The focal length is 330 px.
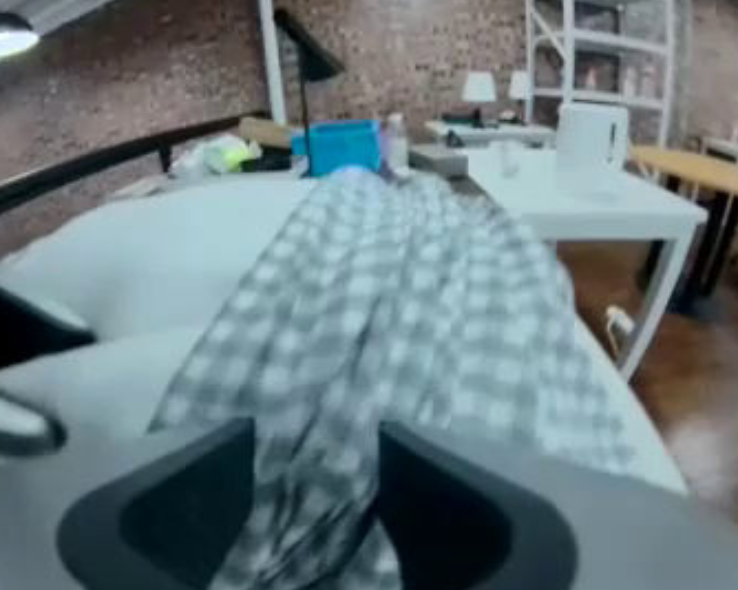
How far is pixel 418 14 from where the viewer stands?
85.65 inches

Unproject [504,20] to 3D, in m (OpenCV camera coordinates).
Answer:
(1.199, -2.180, 2.170)

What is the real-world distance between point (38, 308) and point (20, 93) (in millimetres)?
5127

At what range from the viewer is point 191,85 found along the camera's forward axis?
245.2 cm

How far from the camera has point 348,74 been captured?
8.019 ft

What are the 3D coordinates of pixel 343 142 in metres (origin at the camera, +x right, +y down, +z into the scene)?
(-0.074, -0.500, 1.024)

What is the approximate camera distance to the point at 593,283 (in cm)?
184.2

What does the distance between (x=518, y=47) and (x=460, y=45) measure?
1.624ft

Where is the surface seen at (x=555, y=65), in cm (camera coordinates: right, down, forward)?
(163.7, -185.8, 229.9)

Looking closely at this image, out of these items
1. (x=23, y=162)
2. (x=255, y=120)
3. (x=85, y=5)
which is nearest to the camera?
(x=255, y=120)

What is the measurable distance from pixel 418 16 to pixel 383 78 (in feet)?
1.948

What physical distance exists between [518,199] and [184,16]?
10.736 ft

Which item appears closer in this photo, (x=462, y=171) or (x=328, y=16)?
(x=462, y=171)

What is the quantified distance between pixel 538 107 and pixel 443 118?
3.243ft

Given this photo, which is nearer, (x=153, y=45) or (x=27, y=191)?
(x=27, y=191)

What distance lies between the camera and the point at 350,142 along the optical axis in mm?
1026

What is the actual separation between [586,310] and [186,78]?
358.9 cm

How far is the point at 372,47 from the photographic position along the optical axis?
2325mm

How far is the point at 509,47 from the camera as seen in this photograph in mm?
2288

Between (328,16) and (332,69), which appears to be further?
(328,16)

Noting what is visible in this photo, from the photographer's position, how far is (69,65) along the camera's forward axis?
2.198 metres

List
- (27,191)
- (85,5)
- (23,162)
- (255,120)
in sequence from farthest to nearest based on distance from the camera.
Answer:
(23,162)
(85,5)
(255,120)
(27,191)

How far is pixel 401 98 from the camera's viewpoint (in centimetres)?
254.9
